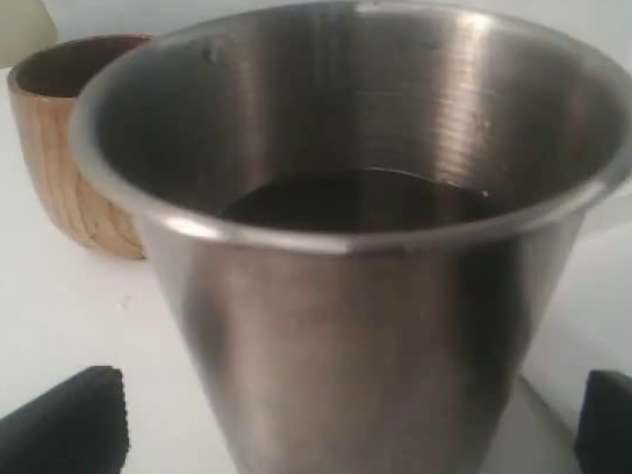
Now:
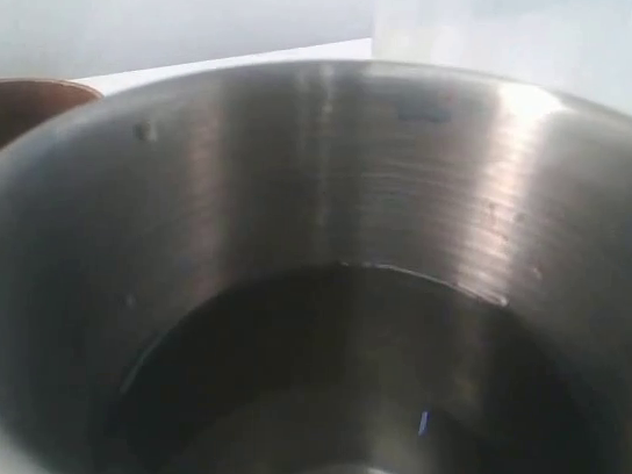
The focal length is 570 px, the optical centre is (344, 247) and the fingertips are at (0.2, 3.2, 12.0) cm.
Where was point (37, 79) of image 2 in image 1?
[126, 34]
